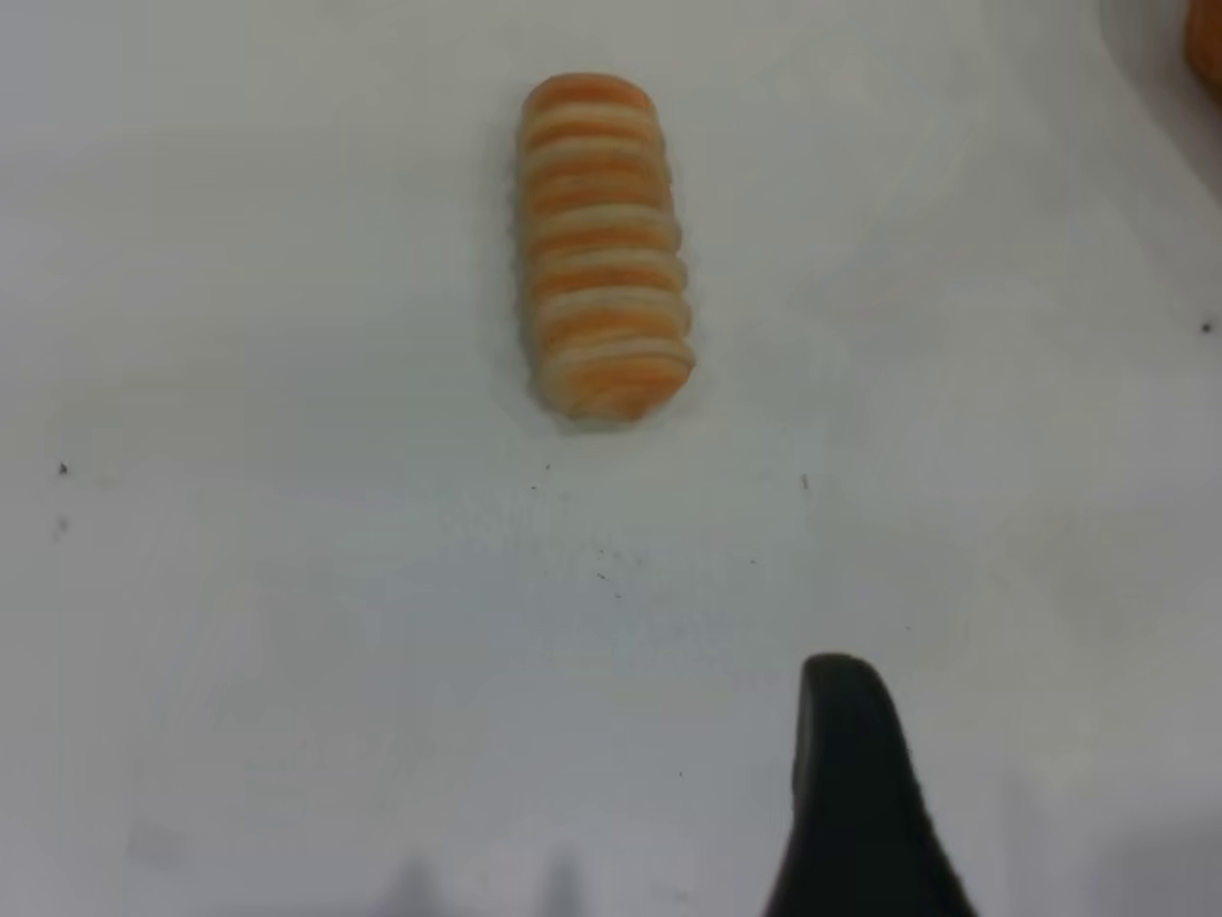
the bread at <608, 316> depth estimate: 0.436 m
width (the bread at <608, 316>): 0.062 m
